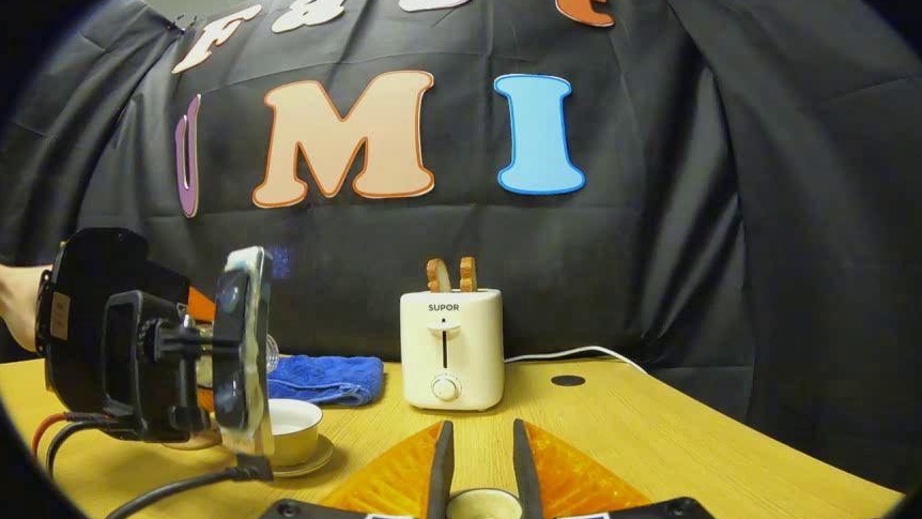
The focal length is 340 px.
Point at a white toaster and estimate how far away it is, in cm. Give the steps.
Position in the image: (450, 320)
Opposite edges: (401, 352), (503, 349)
Size in pixels = √((503 − 401)² + (352 − 349)²) = 102 px
Real size ≈ 12.5 cm
Distance from the camera = focal length × real size ÷ size in pixels = 340 × 12.5 ÷ 102 = 41.7 cm
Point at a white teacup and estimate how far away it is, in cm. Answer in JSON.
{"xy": [294, 416], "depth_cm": 24.4}
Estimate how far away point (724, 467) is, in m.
0.20
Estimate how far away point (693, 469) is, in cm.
20.9
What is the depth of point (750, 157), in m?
0.50
